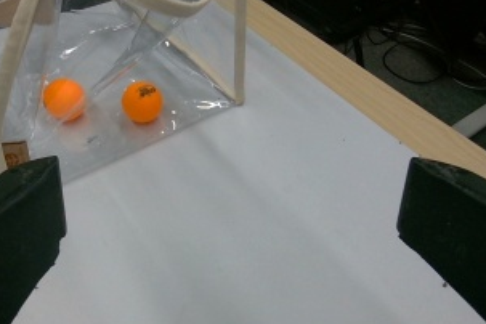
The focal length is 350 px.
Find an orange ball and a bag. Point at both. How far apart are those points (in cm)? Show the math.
Orange ball: at (141, 97), depth ≈ 34.2 cm
Bag: at (92, 60), depth ≈ 41.8 cm
Gap across the image ≈ 9.1 cm
Depth gap = 41.8 − 34.2 = 7.6 cm
Straight-line distance = √(gap across the image² + depth gap²) = √(9.1² + 7.6²) = 11.9 cm
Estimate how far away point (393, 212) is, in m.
0.303
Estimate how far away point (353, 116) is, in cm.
38.0
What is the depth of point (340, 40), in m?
1.603
